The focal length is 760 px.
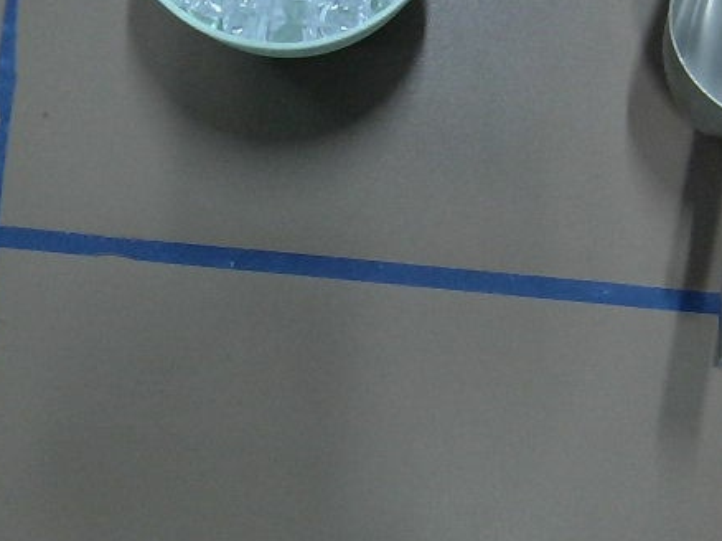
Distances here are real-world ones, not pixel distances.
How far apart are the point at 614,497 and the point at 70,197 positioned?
0.278 m

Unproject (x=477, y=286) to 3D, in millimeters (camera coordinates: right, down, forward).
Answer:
(52, 7, 342)

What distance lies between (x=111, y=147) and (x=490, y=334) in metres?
0.191

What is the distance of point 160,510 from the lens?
0.340 meters

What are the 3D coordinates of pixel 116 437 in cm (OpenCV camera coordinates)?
(-10.9, 7.5, 34.2)

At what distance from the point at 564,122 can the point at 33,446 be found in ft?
0.916

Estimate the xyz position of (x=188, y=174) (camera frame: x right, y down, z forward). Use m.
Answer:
(-0.078, -0.044, 0.347)

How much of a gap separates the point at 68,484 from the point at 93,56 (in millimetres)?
193

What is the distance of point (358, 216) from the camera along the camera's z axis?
0.344 meters

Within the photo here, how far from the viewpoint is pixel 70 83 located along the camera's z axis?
1.149 ft

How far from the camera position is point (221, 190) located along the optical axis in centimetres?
34.6

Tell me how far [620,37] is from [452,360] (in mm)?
166

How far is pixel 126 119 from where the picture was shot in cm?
34.9

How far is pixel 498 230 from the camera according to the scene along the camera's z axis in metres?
0.343

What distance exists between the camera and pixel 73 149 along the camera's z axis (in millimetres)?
349

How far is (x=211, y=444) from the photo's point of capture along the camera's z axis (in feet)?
1.118

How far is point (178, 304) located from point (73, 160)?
81 millimetres

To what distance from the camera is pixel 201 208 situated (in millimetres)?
346
